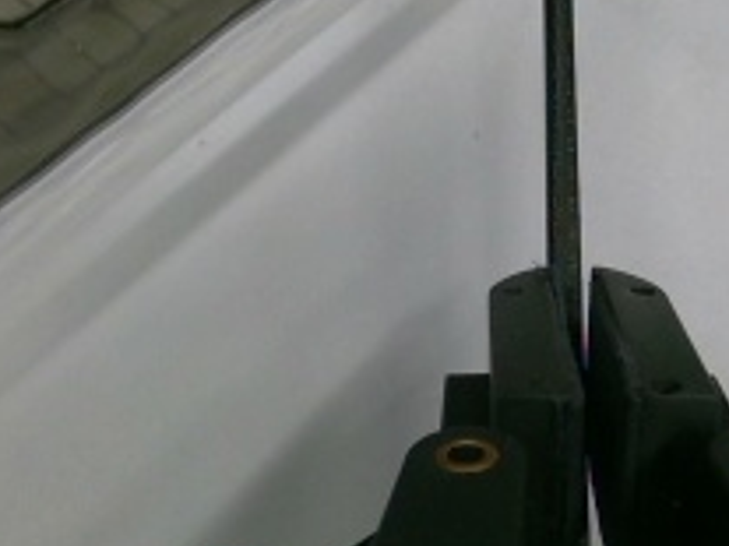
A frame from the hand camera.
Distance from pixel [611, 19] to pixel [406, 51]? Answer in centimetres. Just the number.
4.8
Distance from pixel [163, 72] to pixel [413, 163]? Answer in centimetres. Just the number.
5.6
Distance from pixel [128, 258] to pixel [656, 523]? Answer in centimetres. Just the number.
11.8
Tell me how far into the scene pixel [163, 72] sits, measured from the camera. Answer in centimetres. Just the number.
17.2
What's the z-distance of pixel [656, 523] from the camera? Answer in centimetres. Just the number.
7.4
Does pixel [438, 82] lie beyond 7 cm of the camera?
Yes
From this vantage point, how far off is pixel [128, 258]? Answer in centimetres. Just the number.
16.1
